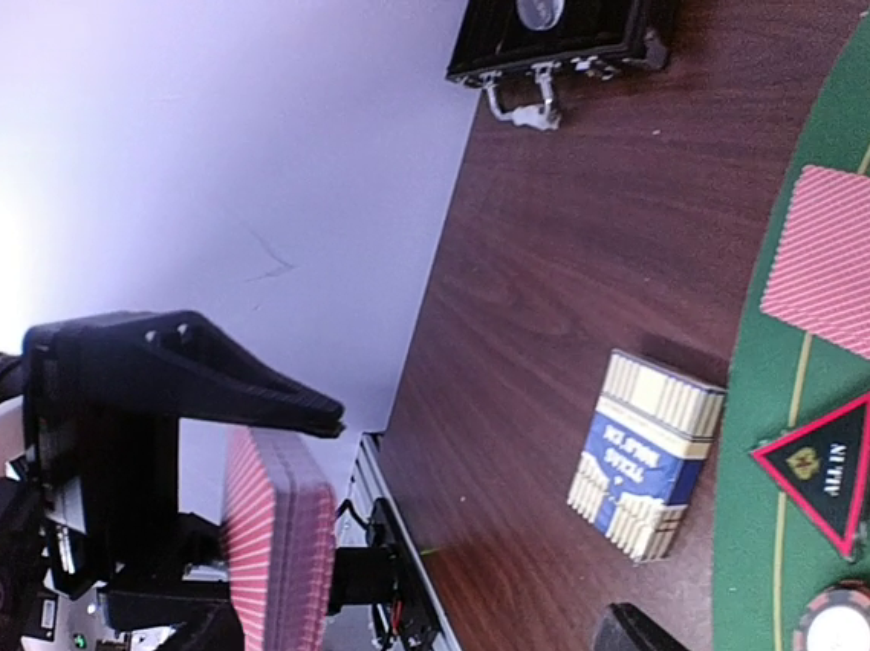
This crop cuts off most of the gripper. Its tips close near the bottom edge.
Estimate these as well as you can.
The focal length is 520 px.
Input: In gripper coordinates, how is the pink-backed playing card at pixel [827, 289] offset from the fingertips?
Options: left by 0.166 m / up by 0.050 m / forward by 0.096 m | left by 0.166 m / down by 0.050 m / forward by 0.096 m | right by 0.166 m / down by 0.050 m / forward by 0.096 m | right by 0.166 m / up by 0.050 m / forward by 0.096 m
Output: right by 0.166 m / up by 0.050 m / forward by 0.096 m
